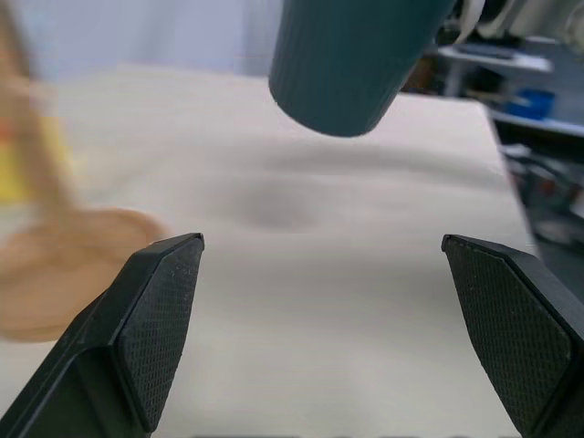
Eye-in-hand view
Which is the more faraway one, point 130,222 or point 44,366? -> point 130,222
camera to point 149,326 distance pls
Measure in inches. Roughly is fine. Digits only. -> 3
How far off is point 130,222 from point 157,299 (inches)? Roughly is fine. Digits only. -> 10
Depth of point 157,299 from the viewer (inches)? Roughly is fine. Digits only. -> 3
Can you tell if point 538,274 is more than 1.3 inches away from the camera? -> Yes
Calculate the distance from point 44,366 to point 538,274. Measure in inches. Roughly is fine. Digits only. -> 4
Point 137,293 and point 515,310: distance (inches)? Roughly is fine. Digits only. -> 3
